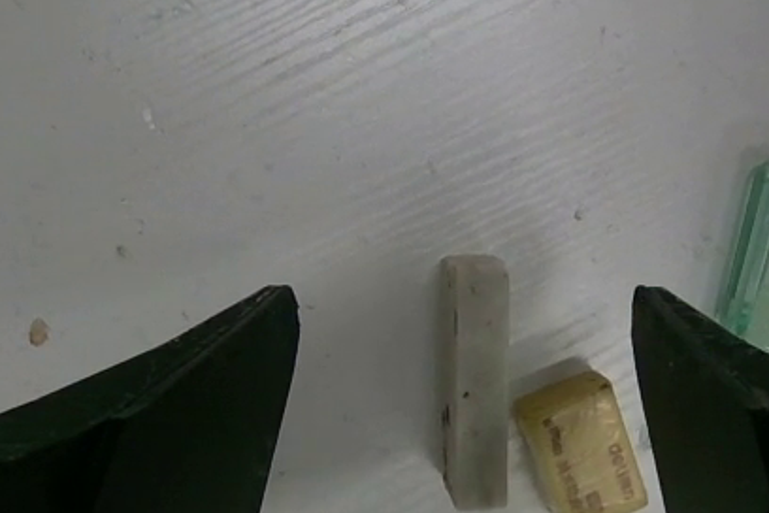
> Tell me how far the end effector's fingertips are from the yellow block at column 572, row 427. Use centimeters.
4.6 centimeters
